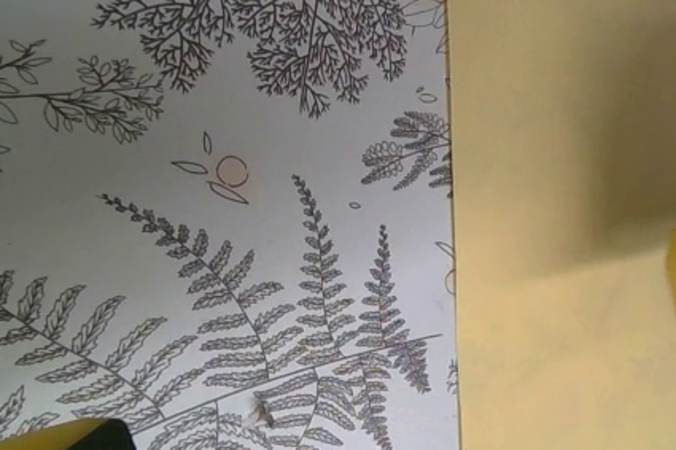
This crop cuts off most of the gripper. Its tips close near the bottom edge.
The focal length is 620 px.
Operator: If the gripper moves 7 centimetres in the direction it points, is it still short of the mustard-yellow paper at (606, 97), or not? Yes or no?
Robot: yes
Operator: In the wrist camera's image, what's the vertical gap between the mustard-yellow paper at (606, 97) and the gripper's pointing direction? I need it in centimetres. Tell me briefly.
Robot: 1.2 centimetres up.
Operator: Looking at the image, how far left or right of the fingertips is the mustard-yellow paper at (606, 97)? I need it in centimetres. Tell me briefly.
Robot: Something like 6.5 centimetres to the right.
